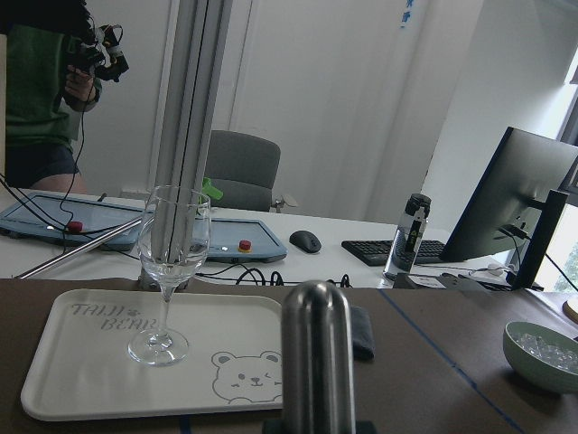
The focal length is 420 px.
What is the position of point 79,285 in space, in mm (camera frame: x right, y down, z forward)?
(-299, 94, 599)

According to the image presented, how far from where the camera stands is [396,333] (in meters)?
0.67

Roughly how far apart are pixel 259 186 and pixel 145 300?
187.4 cm

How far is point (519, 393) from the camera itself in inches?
23.13

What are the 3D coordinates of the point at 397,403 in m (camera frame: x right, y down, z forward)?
(0.132, 0.224, 0.511)

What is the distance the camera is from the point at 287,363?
0.12 metres

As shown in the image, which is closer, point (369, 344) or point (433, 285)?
point (369, 344)

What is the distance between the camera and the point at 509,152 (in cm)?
89.4

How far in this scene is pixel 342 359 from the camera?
0.12 meters

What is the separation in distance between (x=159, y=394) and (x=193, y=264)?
138 millimetres

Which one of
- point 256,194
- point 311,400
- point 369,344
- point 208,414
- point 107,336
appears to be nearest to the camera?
point 311,400

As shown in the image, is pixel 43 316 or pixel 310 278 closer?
pixel 43 316

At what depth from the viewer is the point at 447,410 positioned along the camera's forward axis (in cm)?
51.7

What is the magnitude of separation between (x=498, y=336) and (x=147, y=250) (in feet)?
2.02

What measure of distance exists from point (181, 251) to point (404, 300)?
49.1 cm

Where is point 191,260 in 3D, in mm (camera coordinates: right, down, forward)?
(-105, 44, 452)

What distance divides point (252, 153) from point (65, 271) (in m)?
1.69

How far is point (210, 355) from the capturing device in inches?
20.27

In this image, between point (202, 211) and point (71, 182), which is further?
point (71, 182)

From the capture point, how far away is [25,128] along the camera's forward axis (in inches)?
57.71

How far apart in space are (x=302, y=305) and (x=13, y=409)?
1.303ft

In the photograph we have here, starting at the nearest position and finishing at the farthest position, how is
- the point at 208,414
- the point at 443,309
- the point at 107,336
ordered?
the point at 208,414 < the point at 107,336 < the point at 443,309

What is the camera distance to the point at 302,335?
4.59 inches
